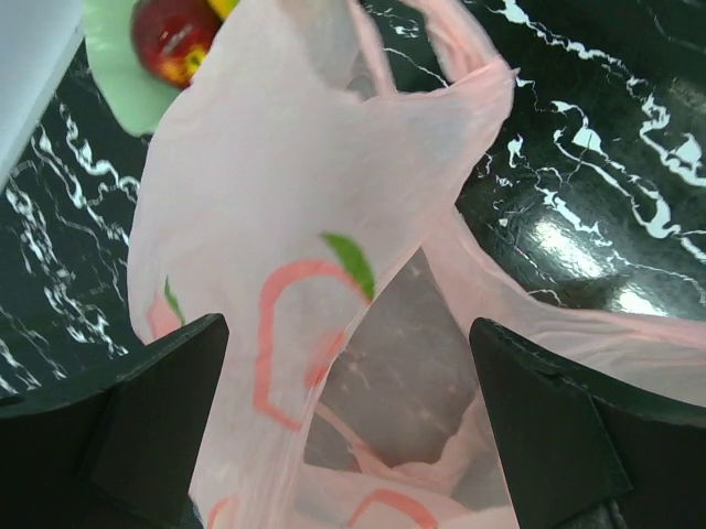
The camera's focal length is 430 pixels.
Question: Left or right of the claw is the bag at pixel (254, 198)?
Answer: left

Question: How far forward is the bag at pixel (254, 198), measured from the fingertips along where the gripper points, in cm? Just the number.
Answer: 7.4

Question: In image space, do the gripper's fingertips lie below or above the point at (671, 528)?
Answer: above

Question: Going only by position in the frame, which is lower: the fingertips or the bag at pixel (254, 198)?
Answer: the fingertips

